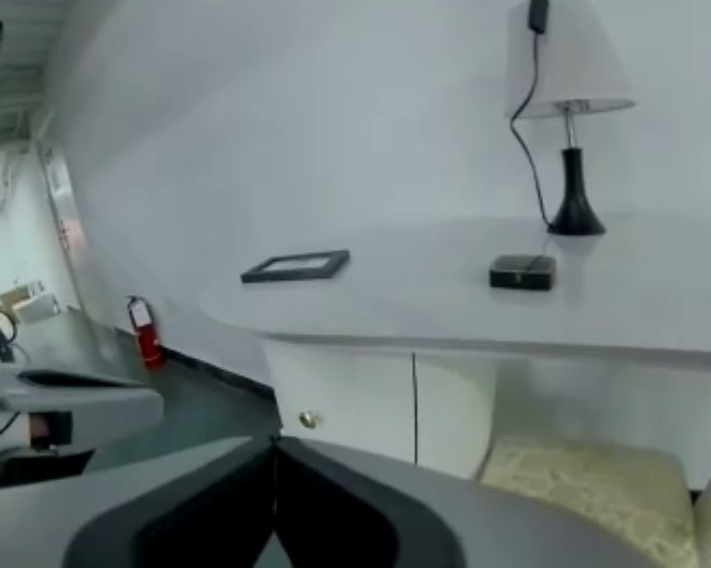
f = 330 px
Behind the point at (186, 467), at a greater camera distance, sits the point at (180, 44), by 0.912 meters.
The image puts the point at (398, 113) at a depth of 0.759 meters.
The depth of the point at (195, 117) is 1.076 meters.
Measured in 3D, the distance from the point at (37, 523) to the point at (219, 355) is 1.629 meters.
